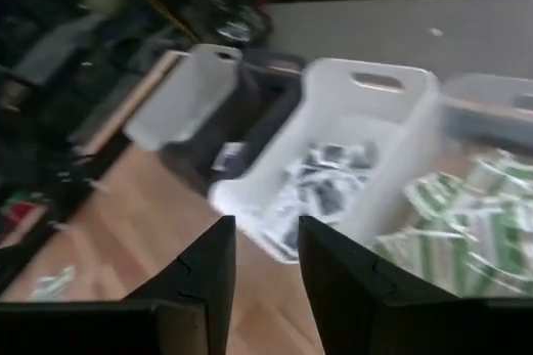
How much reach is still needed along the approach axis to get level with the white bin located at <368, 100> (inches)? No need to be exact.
10
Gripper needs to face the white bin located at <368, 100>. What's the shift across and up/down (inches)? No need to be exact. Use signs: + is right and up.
(5, 0)
